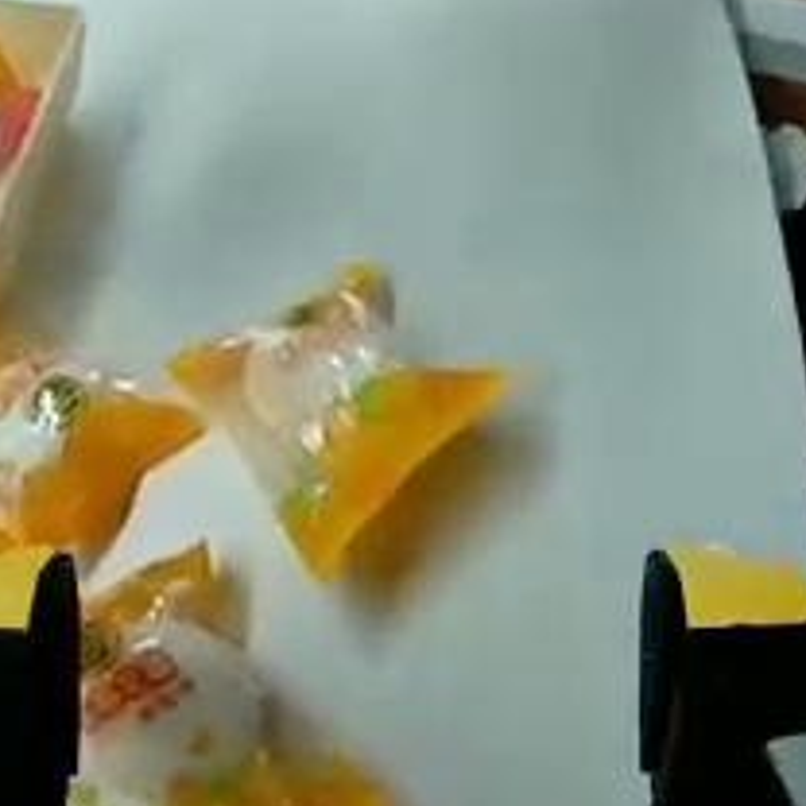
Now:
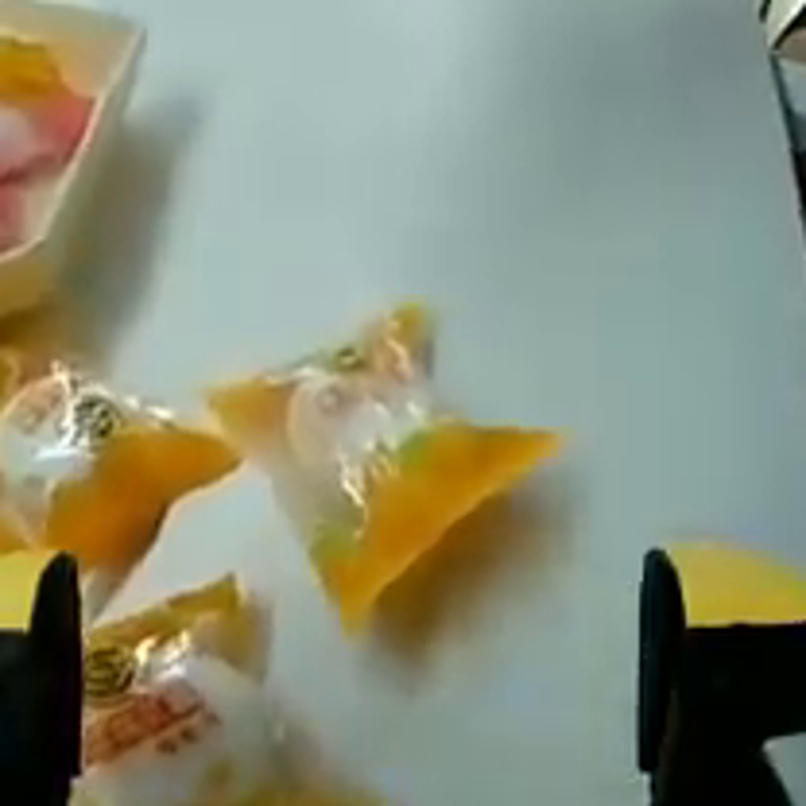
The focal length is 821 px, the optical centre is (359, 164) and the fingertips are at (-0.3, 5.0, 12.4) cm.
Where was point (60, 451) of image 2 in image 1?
[28, 433]
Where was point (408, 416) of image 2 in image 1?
[361, 365]
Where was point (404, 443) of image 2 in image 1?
[358, 393]
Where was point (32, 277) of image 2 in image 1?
out of view
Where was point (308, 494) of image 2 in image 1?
[271, 452]
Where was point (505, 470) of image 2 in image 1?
[462, 411]
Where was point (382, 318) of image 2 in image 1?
[336, 275]
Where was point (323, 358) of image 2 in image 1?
[276, 316]
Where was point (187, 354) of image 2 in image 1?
[145, 327]
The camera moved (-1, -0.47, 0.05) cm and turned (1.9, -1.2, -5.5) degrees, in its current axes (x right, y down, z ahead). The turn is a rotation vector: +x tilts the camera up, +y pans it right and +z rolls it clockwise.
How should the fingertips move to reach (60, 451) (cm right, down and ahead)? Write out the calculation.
Same point in image 1: (28, 433)
Lens distortion: too large to triangulate
Depth ≈ 15.4 cm
Right of the camera ≈ -6.2 cm
Down from the camera ≈ 5.9 cm
From the fingertips = (right, down, depth) - fingertips = (-6.2, 5.9, 15.4) - (-0.3, 5.0, 12.4) = (-5.9, 0.9, 3.0) cm
Between the fingers? no
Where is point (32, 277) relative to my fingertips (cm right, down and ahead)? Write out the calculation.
Same point in image 1: out of view, so can't triangulate
Depth ≈ 19.1 cm
Right of the camera ≈ -8.1 cm
Down from the camera ≈ 2.8 cm
From the fingertips = (right, down, depth) - fingertips = (-8.1, 2.8, 19.1) - (-0.3, 5.0, 12.4) = (-7.8, -2.2, 6.7) cm
Between the fingers? no
